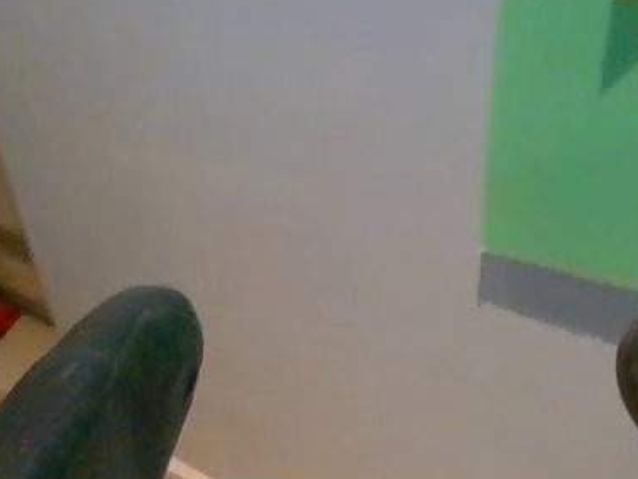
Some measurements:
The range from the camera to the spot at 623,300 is 0.445 meters.
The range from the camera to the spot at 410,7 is 0.446 meters.
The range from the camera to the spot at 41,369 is 0.073 meters.
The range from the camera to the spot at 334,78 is 0.506 meters.
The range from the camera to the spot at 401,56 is 0.466 meters.
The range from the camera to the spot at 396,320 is 0.576 meters.
